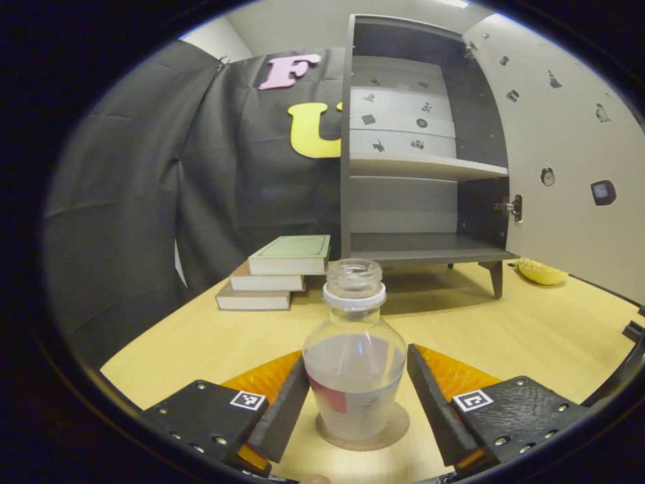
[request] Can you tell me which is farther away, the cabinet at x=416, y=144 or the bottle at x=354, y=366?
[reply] cabinet
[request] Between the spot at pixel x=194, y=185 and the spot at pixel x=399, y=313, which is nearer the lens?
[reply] spot at pixel x=399, y=313
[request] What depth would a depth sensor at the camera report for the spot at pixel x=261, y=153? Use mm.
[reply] 825
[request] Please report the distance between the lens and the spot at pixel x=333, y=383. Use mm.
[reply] 95
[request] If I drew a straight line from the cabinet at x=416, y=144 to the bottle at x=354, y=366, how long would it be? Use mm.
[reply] 726
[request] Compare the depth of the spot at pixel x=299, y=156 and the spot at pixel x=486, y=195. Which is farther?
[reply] spot at pixel x=299, y=156
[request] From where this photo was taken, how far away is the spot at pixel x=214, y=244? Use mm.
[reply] 886
